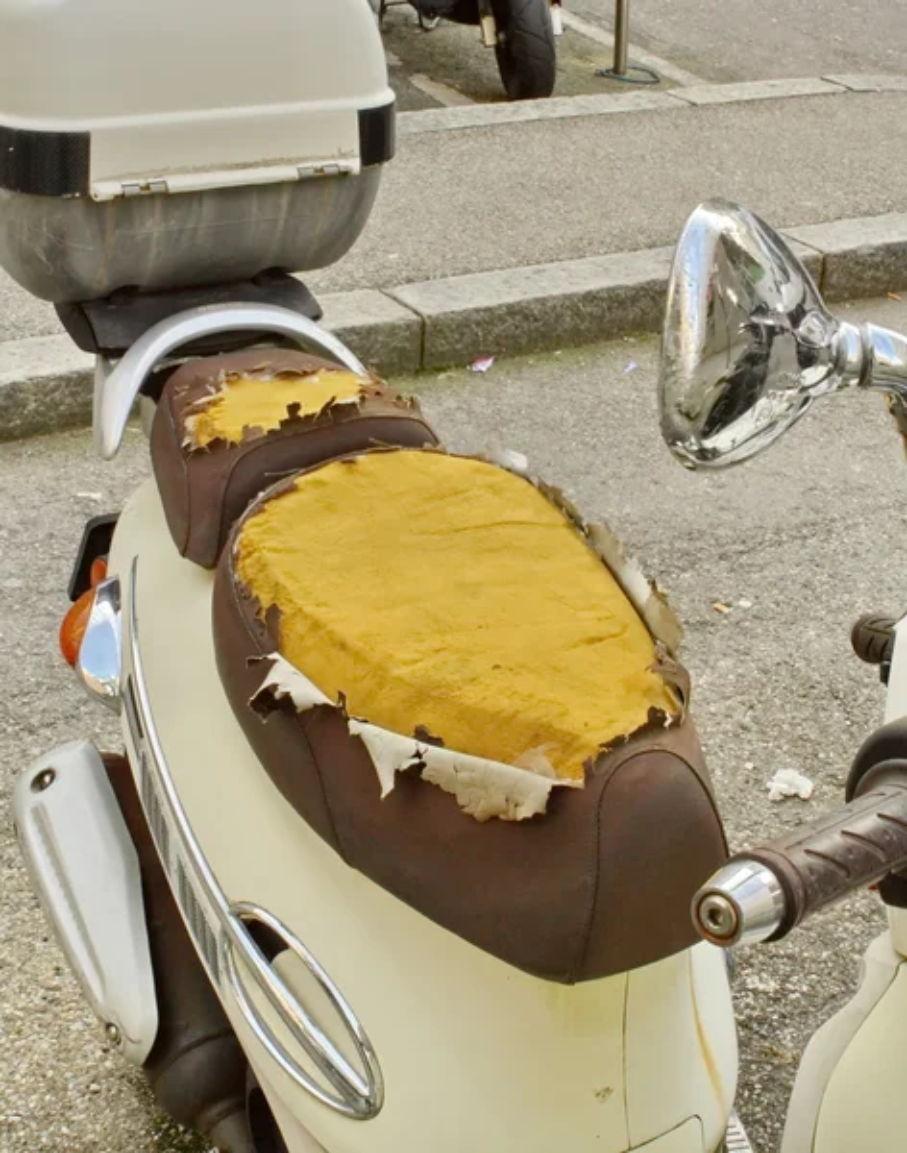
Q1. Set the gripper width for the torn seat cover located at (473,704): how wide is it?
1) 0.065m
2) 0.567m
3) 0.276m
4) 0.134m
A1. 3) 0.276m

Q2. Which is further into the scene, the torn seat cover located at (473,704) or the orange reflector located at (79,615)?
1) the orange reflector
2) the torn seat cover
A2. 1) the orange reflector

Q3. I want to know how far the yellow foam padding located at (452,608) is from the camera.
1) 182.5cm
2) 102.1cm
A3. 1) 182.5cm

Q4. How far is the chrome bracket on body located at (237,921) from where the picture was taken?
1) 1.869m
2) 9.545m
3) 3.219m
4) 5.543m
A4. 1) 1.869m

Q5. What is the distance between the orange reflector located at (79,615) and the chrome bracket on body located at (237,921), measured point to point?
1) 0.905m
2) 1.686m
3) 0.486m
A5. 3) 0.486m

